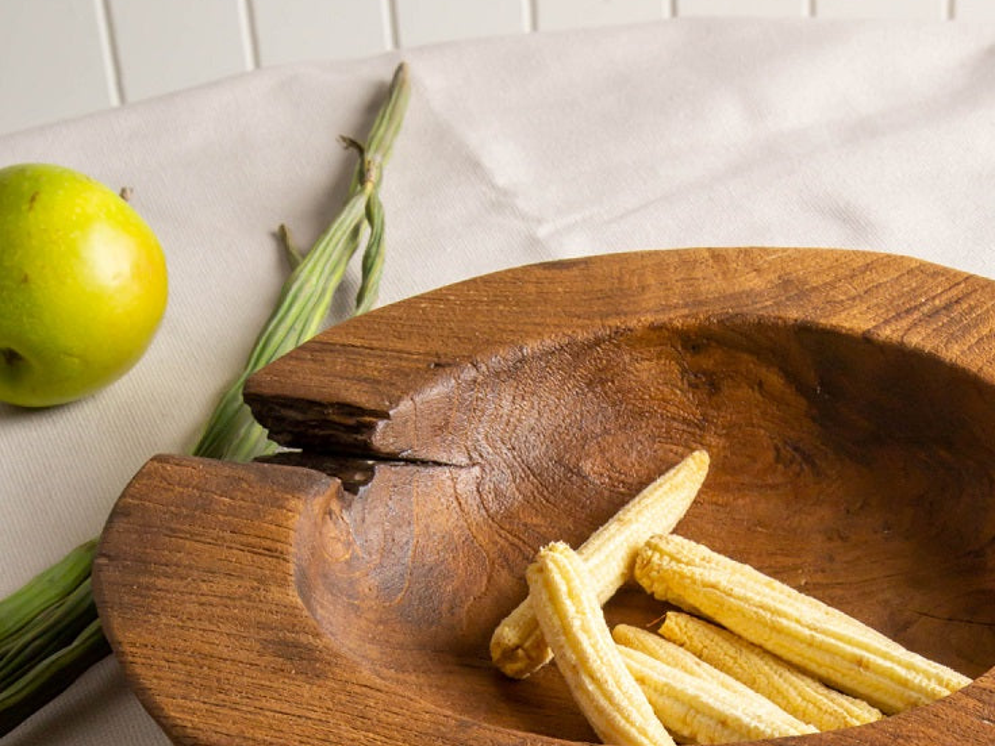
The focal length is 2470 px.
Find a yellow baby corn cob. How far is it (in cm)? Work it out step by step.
Pixel: (791, 623)
Opposite edges: (640, 550), (940, 696)
Apparent size = sqrt((940 - 640)**2 + (696 - 550)**2) = 334 px
Actual size ~ 10.4 cm
Distance from the camera = focal length * actual size / apparent size = 2470 * 10.4 / 334 = 76.9 cm
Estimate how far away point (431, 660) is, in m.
0.794
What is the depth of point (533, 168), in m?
1.109
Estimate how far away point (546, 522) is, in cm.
86.0
